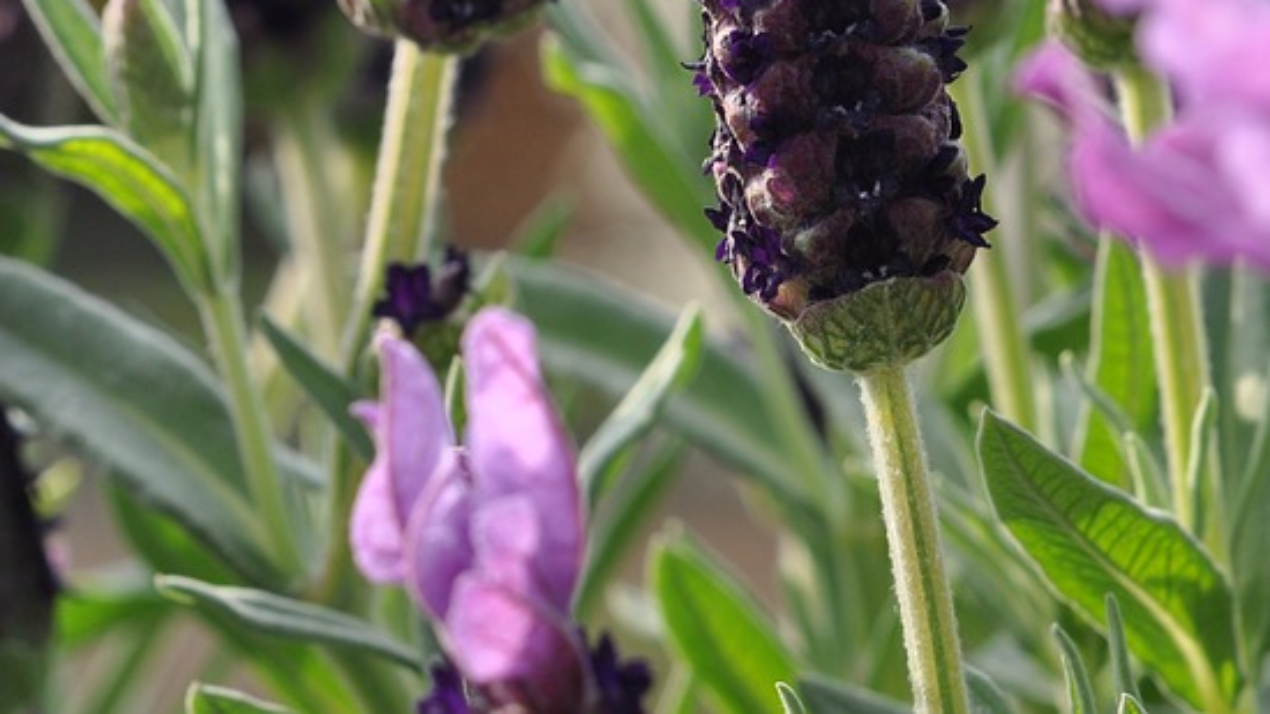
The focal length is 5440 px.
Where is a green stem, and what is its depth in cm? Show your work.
Location: (1171, 315)
Endpoints: (1141, 68), (1194, 523)
Size in the image = sqrt((1194 - 1141)^2 + (523 - 68)^2) = 458 px
Physical size ≈ 2.4 cm
Distance from the camera = focal length * physical size / size in the image = 5440 * 2.4 / 458 = 28.5 cm
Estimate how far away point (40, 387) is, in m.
0.287
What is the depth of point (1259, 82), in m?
0.196
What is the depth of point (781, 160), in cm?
24.6
